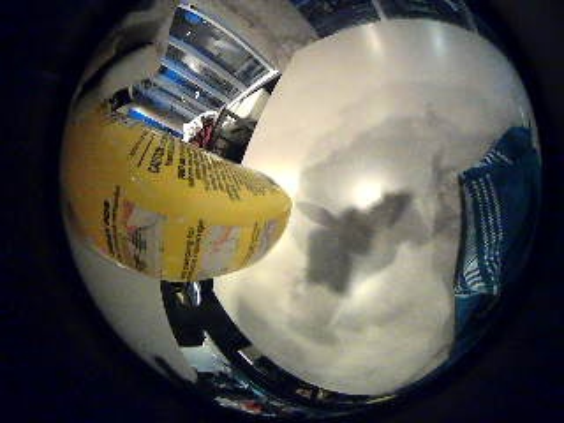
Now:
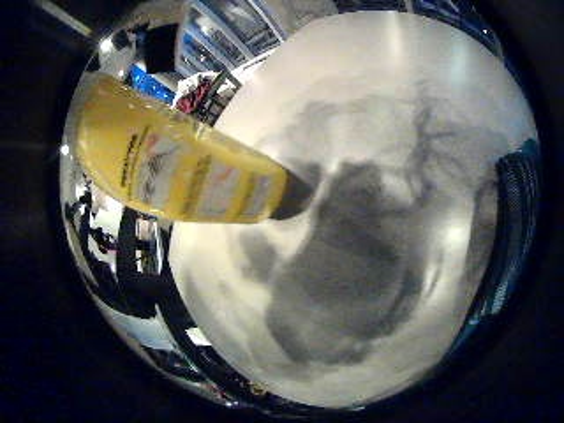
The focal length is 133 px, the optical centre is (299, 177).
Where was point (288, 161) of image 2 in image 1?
[313, 206]
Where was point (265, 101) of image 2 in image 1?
[281, 154]
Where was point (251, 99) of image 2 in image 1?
[267, 150]
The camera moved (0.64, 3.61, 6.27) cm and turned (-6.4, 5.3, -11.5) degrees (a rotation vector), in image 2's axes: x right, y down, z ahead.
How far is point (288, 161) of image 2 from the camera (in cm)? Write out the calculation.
Match in image 1: (313, 206)
Lens distortion: small
Without the rotation = (313, 206) rotated by (6.4, -5.3, 11.5) degrees = (296, 192)
Parallax in y = 192 - 161 = 31 px
Pixels from centre = 192 - 177 = 15 px
Depth = (focal length · move down - pixels from centre · move ahead) / parallax = (133 · 3.61 - 15 · 6.27) / 31 = (480.13 - 94.05) / 31 = 386.08 / 31 = 12.5 cm
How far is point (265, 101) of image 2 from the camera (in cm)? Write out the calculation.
Match in image 1: (281, 154)
Lens distortion: too large to triangulate
Depth by eye ≈ 19.0 cm
